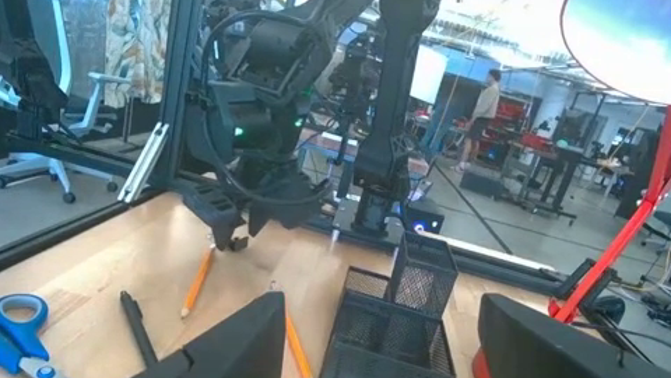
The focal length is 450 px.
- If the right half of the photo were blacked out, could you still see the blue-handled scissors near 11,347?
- Yes.
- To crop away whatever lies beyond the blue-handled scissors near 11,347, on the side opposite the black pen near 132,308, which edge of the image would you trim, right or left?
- Left.
